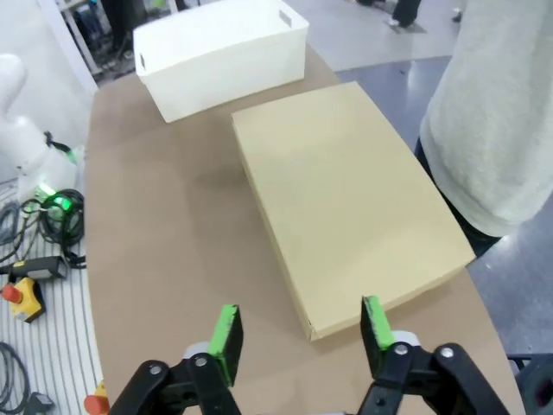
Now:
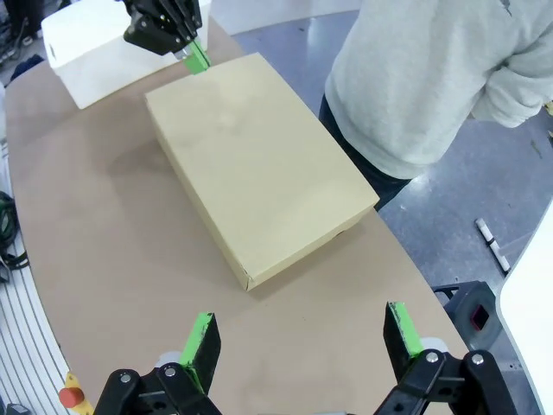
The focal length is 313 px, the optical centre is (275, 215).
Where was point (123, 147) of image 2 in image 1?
[205, 166]
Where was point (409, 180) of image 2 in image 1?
[499, 238]
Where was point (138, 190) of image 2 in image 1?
[214, 213]
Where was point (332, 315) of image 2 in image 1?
hidden
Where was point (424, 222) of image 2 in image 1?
[508, 285]
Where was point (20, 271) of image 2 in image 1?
[79, 271]
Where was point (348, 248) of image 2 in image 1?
[431, 308]
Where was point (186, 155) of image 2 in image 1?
[267, 182]
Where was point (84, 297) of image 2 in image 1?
[135, 312]
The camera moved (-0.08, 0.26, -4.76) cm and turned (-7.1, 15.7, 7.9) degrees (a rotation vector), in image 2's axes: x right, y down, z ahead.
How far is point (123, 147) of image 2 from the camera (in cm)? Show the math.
Same point in image 1: (205, 166)
Lens distortion: too large to triangulate
Estimated depth ≈ 54.1 cm
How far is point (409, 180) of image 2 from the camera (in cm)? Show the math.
Same point in image 1: (499, 238)
Lens distortion: too large to triangulate
Estimated depth ≈ 74.4 cm
